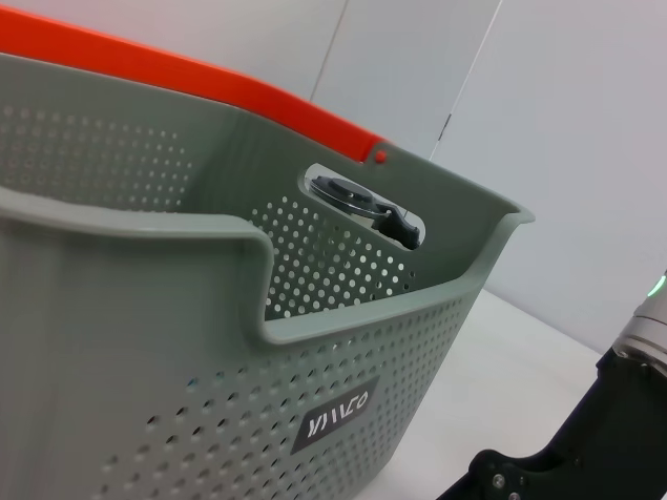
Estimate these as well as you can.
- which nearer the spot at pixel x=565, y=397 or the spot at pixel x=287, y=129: The spot at pixel x=287, y=129
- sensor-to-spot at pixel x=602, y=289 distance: 86 centimetres
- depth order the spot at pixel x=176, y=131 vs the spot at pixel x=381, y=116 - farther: The spot at pixel x=381, y=116
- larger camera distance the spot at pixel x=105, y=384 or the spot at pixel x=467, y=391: The spot at pixel x=467, y=391
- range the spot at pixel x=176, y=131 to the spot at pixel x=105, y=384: 33 centimetres
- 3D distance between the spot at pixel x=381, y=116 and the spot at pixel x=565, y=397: 39 centimetres
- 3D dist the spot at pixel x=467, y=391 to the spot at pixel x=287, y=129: 29 centimetres
